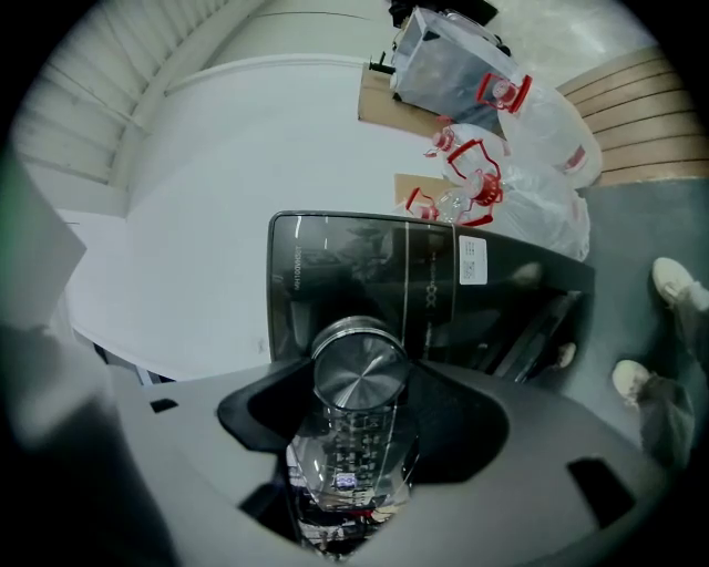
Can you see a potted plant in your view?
No, there isn't one.
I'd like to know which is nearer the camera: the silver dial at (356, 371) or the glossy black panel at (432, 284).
It's the silver dial.
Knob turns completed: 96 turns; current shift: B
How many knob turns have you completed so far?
I have completed 96 turns.
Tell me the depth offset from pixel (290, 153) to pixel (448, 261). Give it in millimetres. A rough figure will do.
Looks like -592 mm.
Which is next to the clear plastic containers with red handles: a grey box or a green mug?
A grey box
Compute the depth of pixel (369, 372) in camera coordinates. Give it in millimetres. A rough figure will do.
Depth: 92 mm.
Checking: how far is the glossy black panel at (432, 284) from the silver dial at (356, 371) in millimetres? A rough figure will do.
Roughly 77 mm in a straight line.
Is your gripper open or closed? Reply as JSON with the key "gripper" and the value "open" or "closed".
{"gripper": "open"}
